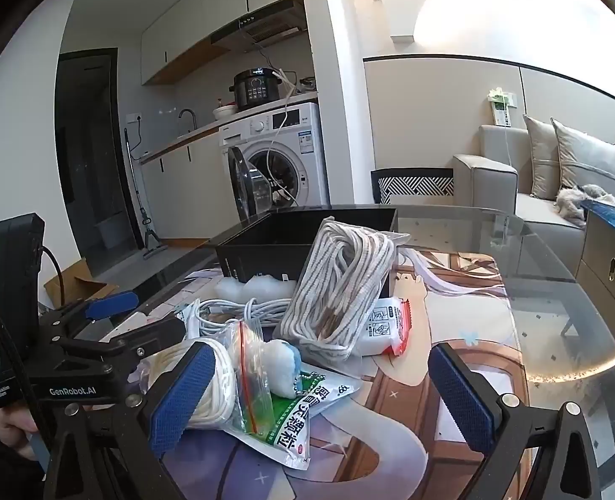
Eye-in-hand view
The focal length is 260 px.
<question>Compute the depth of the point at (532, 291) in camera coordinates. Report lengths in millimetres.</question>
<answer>Somewhere near 210 millimetres.</answer>
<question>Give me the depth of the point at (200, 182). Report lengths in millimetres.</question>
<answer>1719 millimetres, roughly.</answer>
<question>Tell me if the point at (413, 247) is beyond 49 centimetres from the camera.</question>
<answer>no</answer>
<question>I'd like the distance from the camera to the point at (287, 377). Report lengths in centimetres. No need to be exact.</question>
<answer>That's 15 centimetres.</answer>
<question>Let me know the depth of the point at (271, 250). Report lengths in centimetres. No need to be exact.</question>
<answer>That's 24 centimetres.</answer>
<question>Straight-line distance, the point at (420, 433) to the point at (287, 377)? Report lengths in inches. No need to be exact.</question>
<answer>approx 4 inches</answer>
